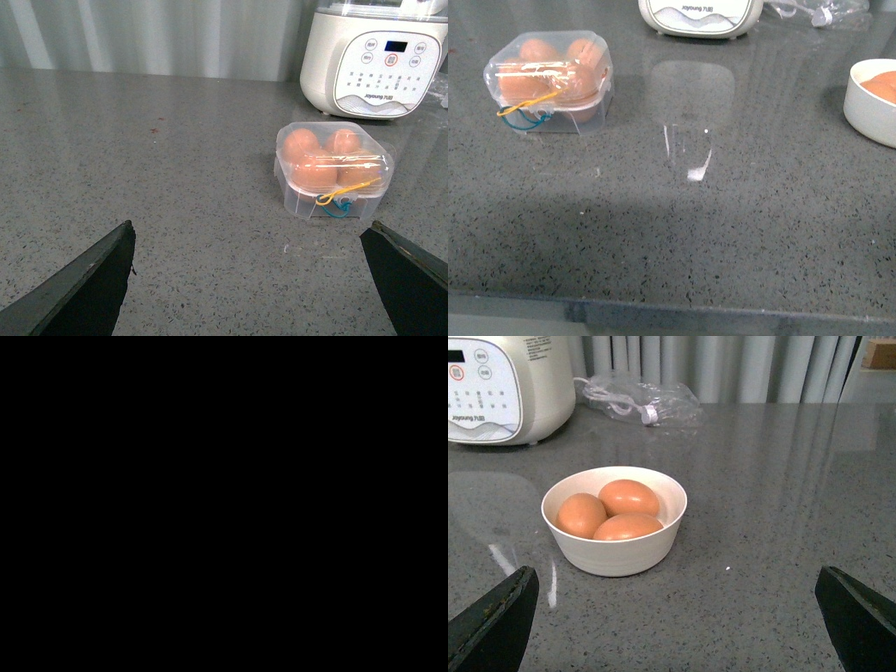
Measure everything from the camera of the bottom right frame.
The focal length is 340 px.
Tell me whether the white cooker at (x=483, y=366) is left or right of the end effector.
Left.
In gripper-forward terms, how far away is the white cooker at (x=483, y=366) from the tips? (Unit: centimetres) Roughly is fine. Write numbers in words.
Thirty-six centimetres.
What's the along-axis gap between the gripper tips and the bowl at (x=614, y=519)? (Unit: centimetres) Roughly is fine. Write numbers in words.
Fourteen centimetres.
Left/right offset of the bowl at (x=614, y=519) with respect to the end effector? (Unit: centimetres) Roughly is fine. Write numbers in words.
Left: three centimetres.
